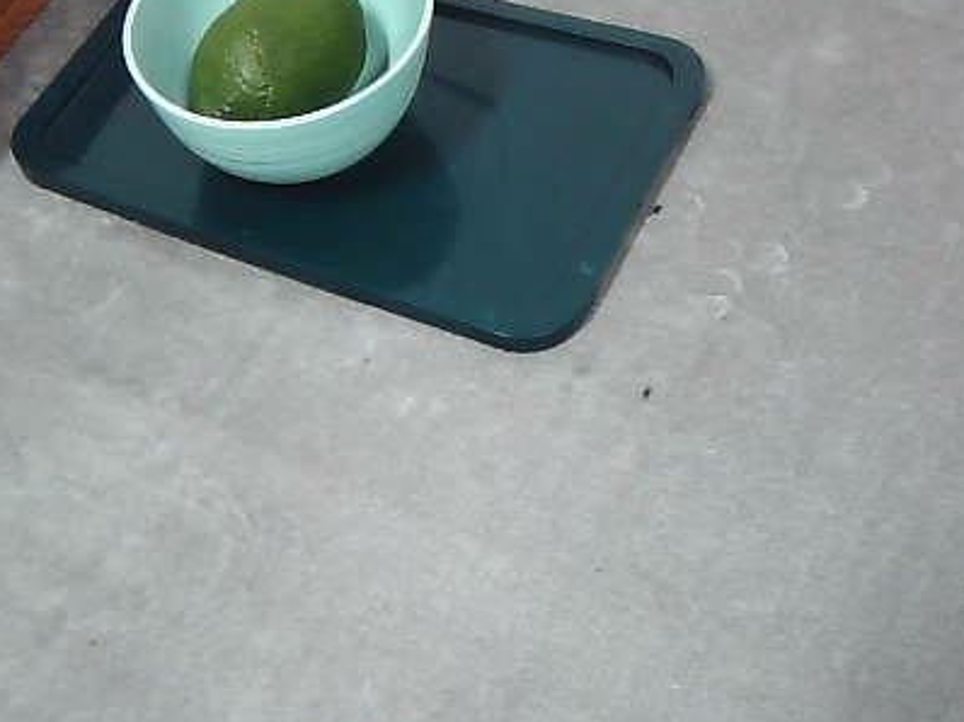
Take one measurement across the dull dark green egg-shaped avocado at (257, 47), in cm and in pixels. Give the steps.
True size ≈ 6.5 cm
Edges: (197, 47), (364, 47)
Apparent size = 364 - 197 = 167 px
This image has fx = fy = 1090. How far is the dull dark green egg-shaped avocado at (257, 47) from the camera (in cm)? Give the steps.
Distance from the camera = focal length * true size / apparent size = 1090 * 6.5 / 167 = 42.4 cm
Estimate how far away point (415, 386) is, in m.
0.403
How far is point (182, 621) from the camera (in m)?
0.371
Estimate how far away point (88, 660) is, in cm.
36.8
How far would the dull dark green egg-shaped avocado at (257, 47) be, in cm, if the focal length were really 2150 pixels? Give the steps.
Distance from the camera = focal length * true size / apparent size = 2150 * 6.5 / 167 = 83.7 cm
